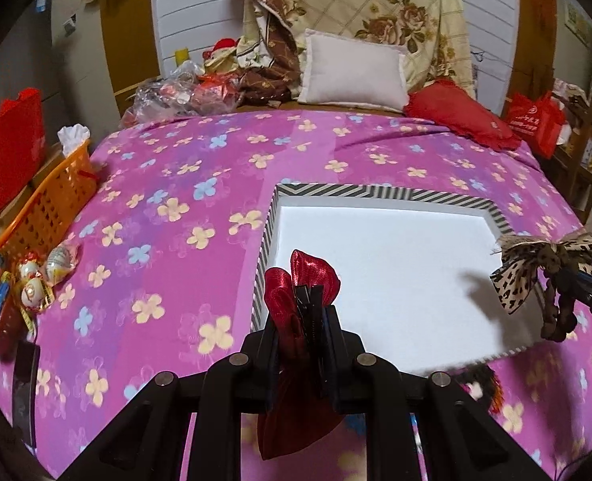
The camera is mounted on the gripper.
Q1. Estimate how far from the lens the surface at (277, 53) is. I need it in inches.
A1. 27.7 inches

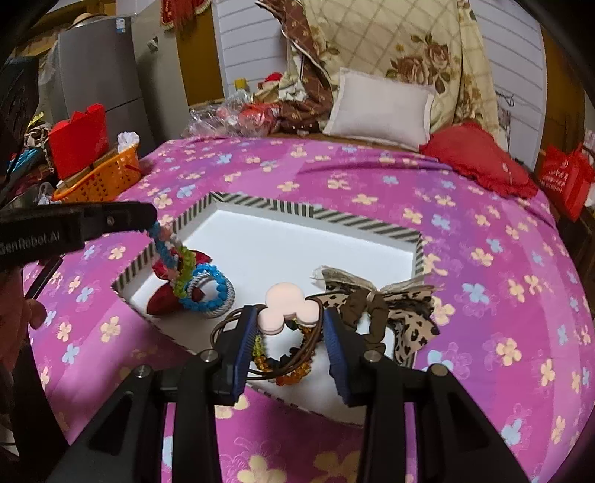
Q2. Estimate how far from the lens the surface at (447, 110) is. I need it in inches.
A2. 23.6 inches

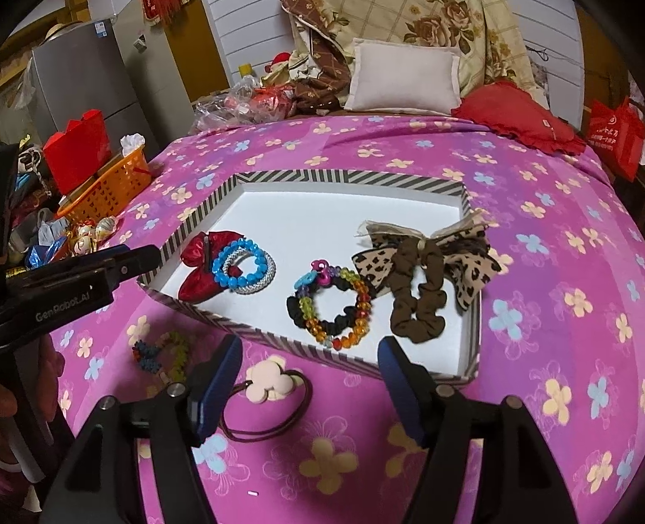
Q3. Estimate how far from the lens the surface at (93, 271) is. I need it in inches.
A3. 3.5 inches

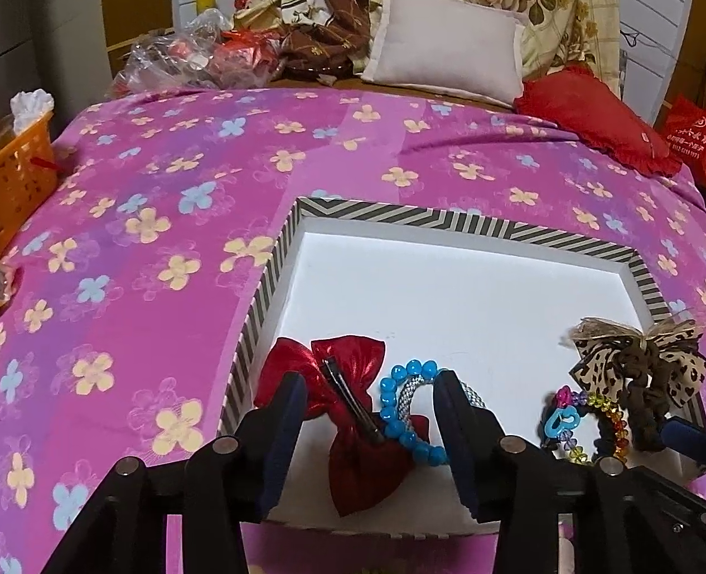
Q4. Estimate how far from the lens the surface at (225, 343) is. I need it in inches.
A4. 8.6 inches

